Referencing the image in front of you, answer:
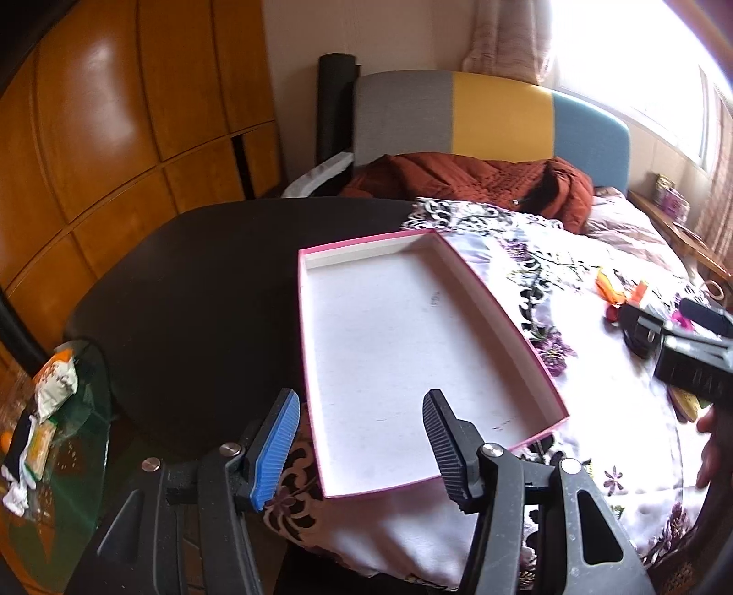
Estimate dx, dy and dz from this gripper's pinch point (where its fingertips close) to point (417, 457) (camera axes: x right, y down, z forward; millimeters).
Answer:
(42, 67, 58)

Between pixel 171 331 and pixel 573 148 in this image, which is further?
pixel 573 148

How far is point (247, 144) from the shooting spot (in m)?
0.991

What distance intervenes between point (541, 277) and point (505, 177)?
52.1 cm

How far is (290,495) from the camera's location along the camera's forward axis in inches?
6.98

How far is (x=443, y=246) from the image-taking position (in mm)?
347

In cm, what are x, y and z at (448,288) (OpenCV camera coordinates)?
(10.3, -3.7, 31.8)

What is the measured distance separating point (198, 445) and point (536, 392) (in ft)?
0.997

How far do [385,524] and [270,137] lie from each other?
59.66 inches

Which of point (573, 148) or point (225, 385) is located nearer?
point (225, 385)

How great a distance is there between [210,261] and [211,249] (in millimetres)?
46

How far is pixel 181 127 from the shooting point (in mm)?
661

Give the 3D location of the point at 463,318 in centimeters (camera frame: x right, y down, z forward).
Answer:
(10.8, -0.1, 28.1)

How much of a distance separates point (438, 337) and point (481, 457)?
0.670 ft

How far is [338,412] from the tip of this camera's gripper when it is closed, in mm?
101

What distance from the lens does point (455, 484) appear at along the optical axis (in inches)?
2.72

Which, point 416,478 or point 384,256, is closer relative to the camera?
point 416,478

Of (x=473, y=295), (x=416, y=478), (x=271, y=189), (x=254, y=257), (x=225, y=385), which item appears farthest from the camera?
(x=271, y=189)

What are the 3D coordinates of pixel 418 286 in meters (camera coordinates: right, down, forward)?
(0.068, -0.039, 0.325)

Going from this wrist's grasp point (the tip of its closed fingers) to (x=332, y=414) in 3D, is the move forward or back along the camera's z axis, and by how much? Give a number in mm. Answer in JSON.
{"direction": "forward", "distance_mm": 90}

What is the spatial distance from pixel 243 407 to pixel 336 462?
103 millimetres

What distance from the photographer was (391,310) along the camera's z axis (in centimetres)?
30.0

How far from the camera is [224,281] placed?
15.03 inches

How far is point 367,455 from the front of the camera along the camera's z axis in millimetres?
193

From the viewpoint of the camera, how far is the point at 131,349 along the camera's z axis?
301 mm

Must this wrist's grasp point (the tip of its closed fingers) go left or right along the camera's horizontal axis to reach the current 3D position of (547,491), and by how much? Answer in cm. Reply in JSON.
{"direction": "right", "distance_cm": 5.5}

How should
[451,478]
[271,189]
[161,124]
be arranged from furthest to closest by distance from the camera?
[271,189], [161,124], [451,478]
